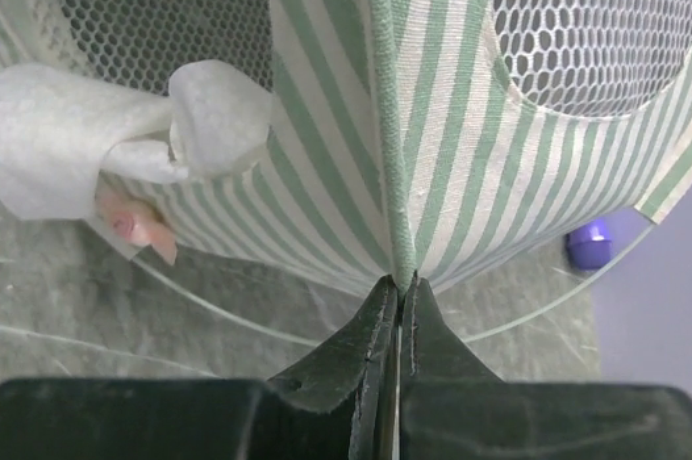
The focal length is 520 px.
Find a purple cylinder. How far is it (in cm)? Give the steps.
Location: (588, 243)
Edge pixels: (568, 254), (610, 239)
Apparent span = √((610 - 568)² + (254 - 239)²) = 45 px
True span ≈ 5.0 cm
Distance = focal length · true span / apparent span = 520 · 5.0 / 45 = 57.8 cm
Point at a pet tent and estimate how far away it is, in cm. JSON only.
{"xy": [466, 86], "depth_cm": 14.3}
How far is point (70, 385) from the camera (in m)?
0.034
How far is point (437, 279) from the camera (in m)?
0.167
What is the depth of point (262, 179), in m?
0.170
